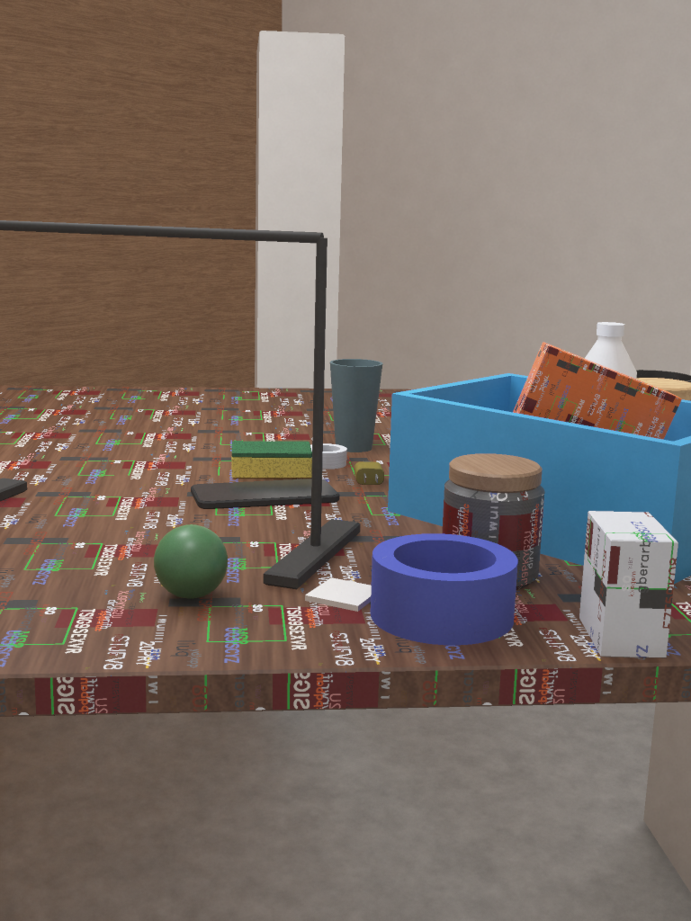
the charger at pixel <369, 473> or the ball at pixel <191, 561> nearer camera: The ball
the tile at pixel <341, 594> or the spot at pixel <420, 425> farther away: The spot at pixel <420, 425>
farther of the spot at pixel <405, 486> and the spot at pixel <225, 730>: The spot at pixel <225, 730>
